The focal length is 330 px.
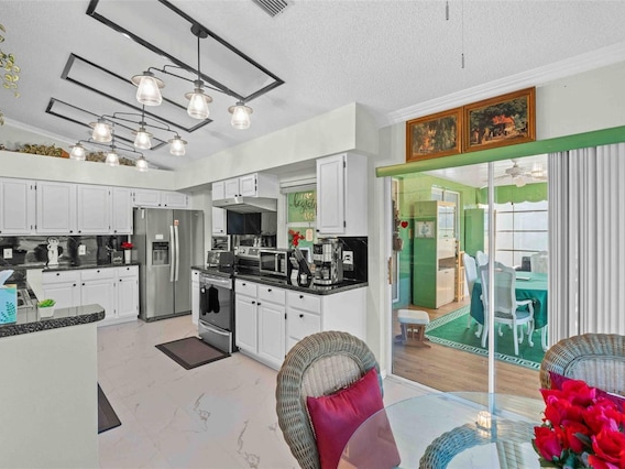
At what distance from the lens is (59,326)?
5.77ft

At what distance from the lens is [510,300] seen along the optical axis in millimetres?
2692

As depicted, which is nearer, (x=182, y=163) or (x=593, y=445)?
(x=593, y=445)

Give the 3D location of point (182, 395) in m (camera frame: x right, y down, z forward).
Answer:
(-1.19, 1.46, 2.97)

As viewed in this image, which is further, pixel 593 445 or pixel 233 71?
pixel 233 71

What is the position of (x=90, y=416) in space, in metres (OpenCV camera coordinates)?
(-1.25, 1.03, 1.84)

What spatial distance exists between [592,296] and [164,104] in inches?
173

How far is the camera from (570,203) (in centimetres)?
225

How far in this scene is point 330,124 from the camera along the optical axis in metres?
3.20

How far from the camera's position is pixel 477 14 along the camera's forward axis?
1934 millimetres

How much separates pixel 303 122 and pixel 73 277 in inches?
163

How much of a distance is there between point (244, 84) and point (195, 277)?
2982 millimetres

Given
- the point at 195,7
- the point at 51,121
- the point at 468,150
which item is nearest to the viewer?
the point at 195,7

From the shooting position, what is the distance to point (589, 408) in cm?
77

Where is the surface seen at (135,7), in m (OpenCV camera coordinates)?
(-1.31, -1.69, 2.43)

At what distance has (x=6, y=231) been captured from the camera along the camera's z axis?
4592mm

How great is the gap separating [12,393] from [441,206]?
10.8 ft

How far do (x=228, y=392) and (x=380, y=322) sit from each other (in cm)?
162

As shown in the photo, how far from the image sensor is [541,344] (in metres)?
2.55

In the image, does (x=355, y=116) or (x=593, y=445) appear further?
(x=355, y=116)

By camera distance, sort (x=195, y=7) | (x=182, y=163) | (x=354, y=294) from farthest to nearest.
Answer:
(x=182, y=163), (x=354, y=294), (x=195, y=7)

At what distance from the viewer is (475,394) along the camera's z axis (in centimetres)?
185

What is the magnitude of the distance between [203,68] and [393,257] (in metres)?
2.59
